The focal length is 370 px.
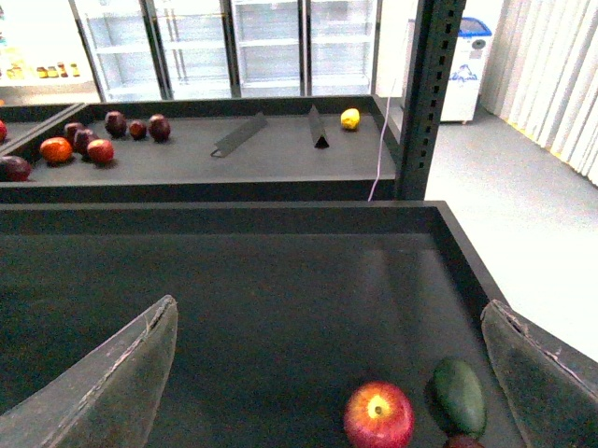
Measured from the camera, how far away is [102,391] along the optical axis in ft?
0.22

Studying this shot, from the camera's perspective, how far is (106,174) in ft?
3.70

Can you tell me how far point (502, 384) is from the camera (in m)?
0.09

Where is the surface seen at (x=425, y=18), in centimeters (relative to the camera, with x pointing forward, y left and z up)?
(63.6, -21.8, 36.3)

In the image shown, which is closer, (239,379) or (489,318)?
(489,318)

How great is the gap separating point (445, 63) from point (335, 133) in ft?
2.34

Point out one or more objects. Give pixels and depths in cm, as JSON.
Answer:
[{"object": "lemon", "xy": [349, 119], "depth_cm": 138.0}, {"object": "apple", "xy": [378, 415], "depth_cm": 41.3}, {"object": "green fruit", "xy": [458, 396], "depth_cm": 45.3}]

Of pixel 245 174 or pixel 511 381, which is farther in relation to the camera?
pixel 245 174

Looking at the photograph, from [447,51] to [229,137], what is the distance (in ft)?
2.68

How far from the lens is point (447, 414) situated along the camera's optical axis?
0.48 metres

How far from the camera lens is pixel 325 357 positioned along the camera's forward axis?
0.56 m

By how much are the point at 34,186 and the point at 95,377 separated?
1093 millimetres

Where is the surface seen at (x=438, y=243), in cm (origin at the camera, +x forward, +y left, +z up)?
(77.7, -29.2, -3.1)

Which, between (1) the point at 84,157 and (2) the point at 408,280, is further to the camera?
(1) the point at 84,157

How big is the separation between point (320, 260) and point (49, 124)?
1212 millimetres

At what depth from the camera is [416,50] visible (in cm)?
66.7

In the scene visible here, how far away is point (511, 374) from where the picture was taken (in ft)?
0.29

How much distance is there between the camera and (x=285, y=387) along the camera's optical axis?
0.52 m
